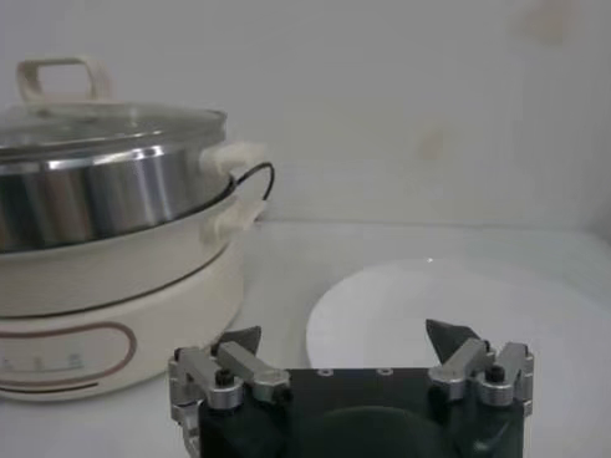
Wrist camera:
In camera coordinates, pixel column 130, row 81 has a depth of 736 mm.
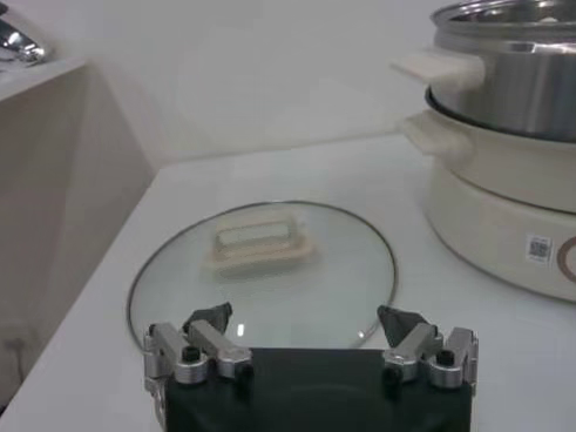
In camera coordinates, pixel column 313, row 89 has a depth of 662 mm.
